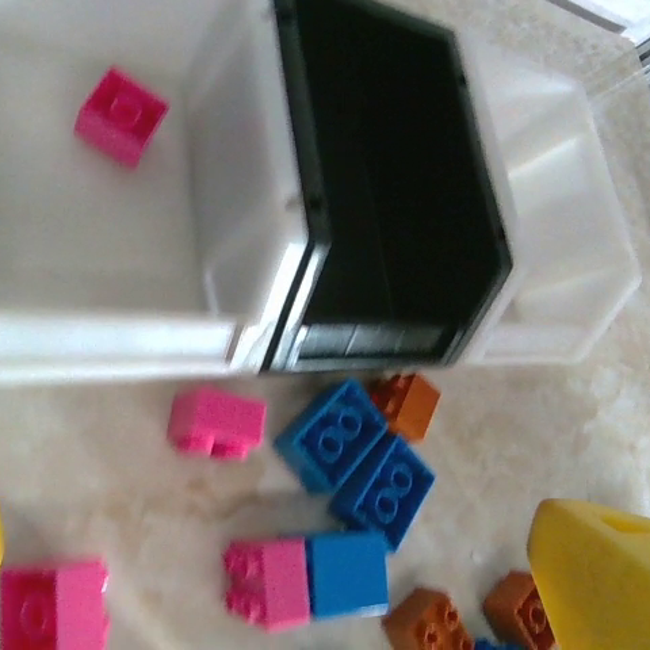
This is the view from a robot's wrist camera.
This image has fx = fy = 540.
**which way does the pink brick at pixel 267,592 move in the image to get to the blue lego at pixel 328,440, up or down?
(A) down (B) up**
B

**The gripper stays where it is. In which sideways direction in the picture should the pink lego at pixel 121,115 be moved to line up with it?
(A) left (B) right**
B

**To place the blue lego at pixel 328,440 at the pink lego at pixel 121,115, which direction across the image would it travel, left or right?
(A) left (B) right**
A

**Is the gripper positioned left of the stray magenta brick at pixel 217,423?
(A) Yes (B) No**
B

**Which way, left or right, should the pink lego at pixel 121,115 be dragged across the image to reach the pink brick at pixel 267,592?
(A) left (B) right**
B

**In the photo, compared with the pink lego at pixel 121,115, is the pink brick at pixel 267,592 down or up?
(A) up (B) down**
B

